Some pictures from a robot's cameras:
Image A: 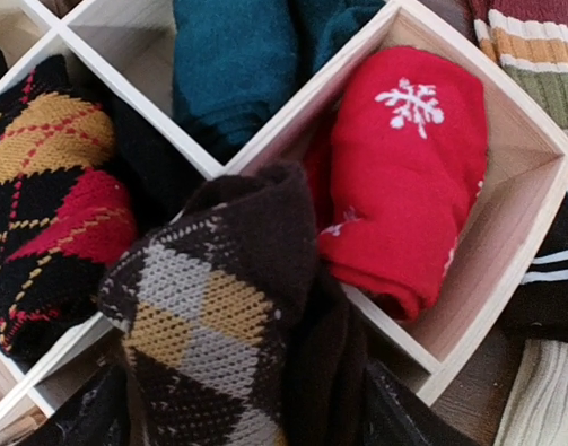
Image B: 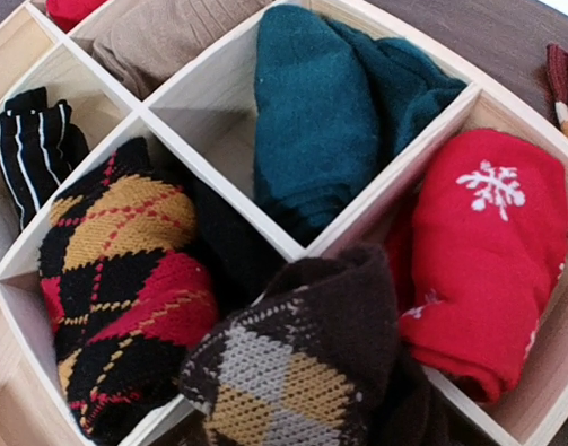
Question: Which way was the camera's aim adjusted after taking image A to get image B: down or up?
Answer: up

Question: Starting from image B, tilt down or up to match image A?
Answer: down

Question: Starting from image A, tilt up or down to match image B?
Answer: up

